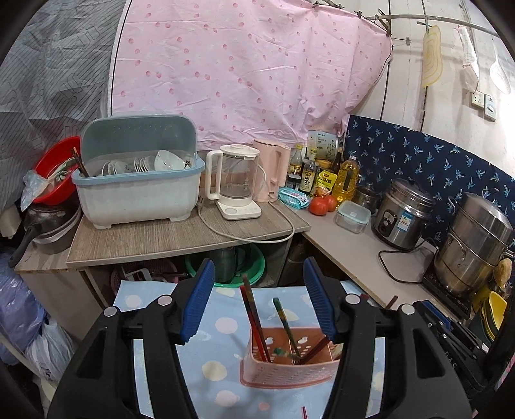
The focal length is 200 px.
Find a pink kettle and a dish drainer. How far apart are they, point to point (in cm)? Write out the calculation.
Pink kettle: at (274, 171), depth ≈ 74.7 cm
Dish drainer: at (135, 193), depth ≈ 45.3 cm
Difference in the image plane ≈ 40.0 cm
Depth difference = 74.7 - 45.3 = 29.4 cm
Straight-line distance = √(difference in the image plane² + depth difference²) = √(40.0² + 29.4²) = 49.6 cm
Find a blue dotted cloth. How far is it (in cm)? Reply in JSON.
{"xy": [222, 326], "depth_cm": 37.0}
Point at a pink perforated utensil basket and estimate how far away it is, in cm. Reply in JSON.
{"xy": [286, 371], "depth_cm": 20.8}
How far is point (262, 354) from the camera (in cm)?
25.0
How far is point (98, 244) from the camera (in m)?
0.412
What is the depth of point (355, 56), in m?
0.777
